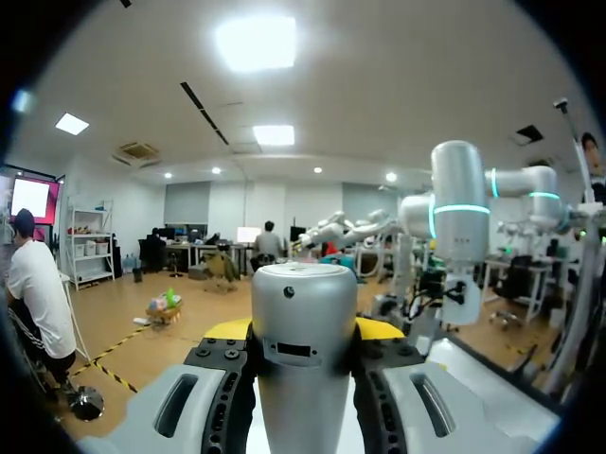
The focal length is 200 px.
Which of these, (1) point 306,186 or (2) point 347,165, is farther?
(1) point 306,186

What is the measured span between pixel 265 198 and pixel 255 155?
140.4cm

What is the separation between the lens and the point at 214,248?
13.712 ft

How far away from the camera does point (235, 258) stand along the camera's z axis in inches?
173.68

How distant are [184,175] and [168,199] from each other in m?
0.98

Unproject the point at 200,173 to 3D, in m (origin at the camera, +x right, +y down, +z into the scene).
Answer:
(-2.602, -1.465, 4.195)

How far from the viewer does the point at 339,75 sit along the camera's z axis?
4.951ft

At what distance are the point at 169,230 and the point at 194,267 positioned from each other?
154.0cm

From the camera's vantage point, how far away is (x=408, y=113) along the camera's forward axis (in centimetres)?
200.7

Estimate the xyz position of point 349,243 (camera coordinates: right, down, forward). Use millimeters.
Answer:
(324, 73, 1533)

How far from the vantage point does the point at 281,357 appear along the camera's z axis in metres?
0.07

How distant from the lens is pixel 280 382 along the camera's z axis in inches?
2.76

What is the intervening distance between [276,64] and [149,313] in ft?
9.53

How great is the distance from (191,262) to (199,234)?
75.9 cm

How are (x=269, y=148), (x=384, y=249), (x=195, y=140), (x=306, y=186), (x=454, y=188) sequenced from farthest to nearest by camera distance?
(x=306, y=186), (x=384, y=249), (x=269, y=148), (x=195, y=140), (x=454, y=188)

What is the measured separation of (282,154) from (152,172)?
10.720 feet

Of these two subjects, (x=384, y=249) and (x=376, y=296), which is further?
(x=384, y=249)

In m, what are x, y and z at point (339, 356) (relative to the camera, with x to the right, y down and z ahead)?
(0.013, 0.052, 0.074)

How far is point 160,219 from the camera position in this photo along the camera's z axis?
451.2 centimetres

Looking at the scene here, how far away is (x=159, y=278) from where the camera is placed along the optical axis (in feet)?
11.48

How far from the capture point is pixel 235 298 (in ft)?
9.85

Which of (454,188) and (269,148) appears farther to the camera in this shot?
(269,148)

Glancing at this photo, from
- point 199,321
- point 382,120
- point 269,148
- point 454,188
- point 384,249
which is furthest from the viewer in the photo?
point 384,249
